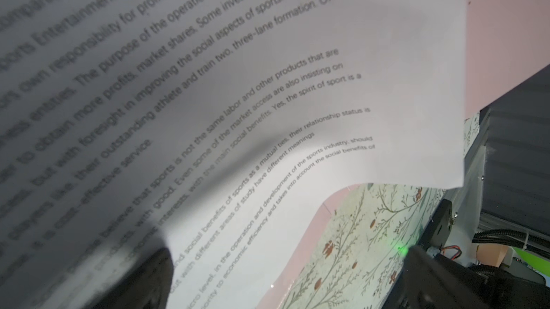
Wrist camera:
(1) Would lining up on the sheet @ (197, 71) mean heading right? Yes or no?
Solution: No
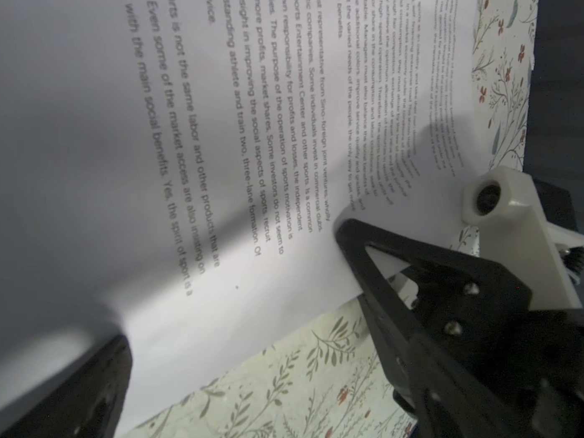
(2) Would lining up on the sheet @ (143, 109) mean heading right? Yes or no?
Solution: No
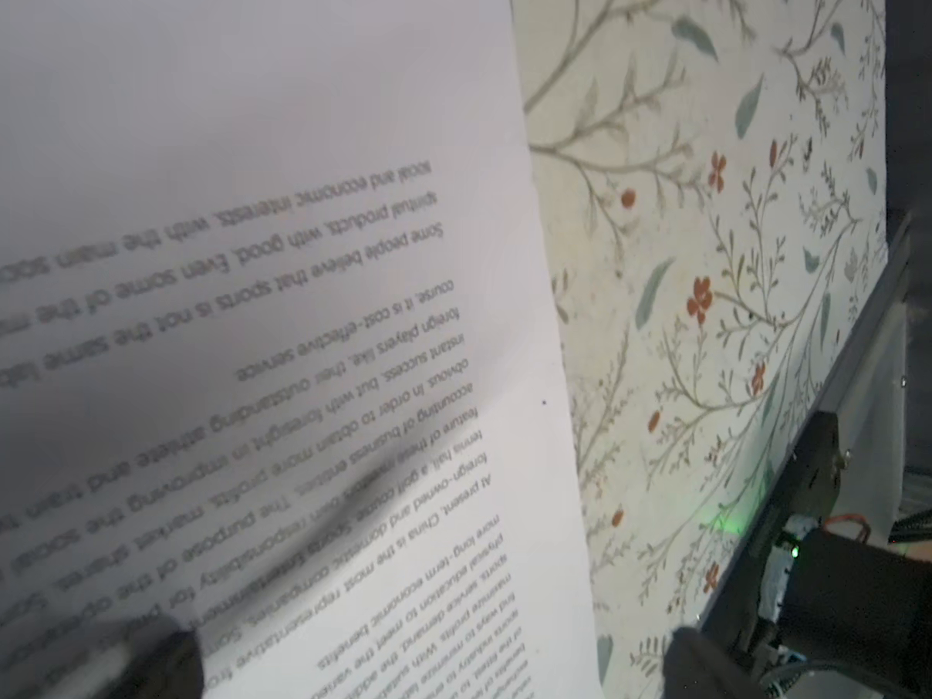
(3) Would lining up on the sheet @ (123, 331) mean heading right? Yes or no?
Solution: No
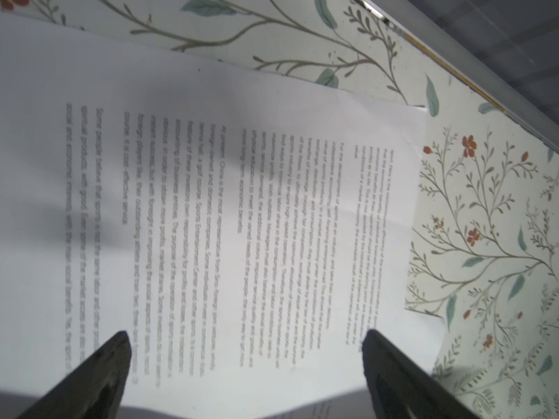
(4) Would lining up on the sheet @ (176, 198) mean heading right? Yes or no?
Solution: No
